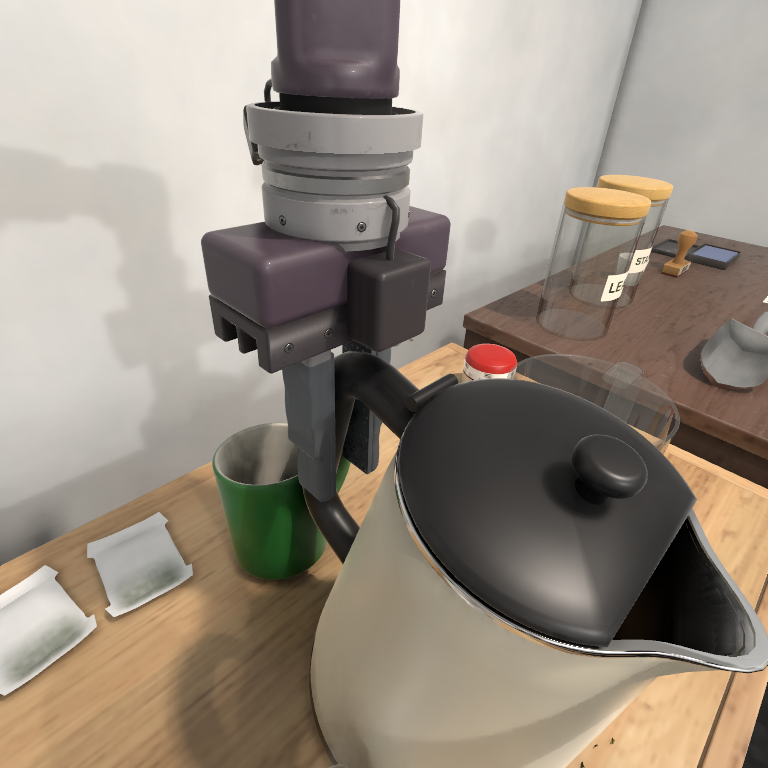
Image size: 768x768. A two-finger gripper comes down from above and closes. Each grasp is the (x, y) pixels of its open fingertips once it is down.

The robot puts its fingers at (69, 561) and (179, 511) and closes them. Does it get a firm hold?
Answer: Yes

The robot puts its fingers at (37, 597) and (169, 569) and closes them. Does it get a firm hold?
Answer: No

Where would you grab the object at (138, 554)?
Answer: [[86, 591], [189, 540]]

